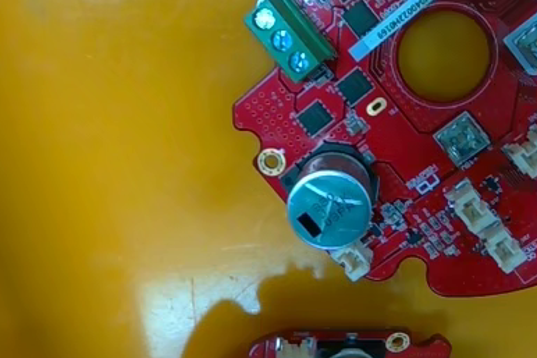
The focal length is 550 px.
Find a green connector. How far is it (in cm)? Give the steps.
Location: (280, 24)
Edges: (263, 1), (314, 67)
Apparent span = sqrt((314 - 263)**2 + (67 - 1)**2) = 83 px
Physical span ~ 1.5 cm
Distance from the camera = focal length * physical span / apparent span = 550 * 1.5 / 83 = 9.9 cm
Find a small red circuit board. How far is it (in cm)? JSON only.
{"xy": [409, 206], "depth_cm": 11.8}
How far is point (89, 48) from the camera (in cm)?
11.8
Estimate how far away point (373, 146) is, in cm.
11.6
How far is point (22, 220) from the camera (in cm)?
13.3
